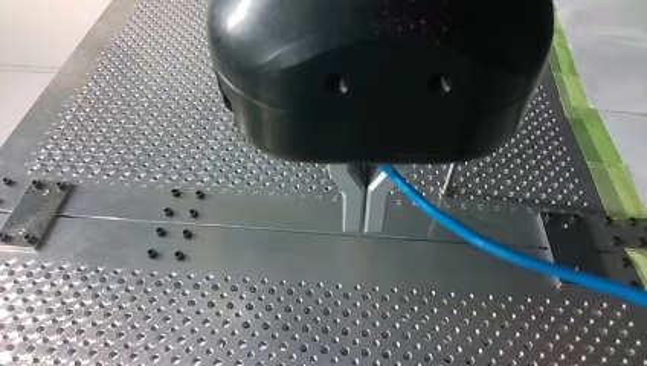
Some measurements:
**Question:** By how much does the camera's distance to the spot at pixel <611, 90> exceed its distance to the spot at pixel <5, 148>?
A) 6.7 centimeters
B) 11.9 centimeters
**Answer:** B

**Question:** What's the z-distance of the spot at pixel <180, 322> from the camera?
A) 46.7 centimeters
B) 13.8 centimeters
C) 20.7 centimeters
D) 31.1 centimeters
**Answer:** A

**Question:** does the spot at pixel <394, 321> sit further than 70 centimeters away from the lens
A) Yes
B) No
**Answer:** B

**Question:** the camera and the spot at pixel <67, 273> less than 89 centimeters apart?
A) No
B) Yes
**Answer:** B

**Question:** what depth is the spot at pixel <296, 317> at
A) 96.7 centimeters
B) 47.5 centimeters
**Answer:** B

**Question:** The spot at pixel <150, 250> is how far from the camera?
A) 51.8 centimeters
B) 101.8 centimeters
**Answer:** A

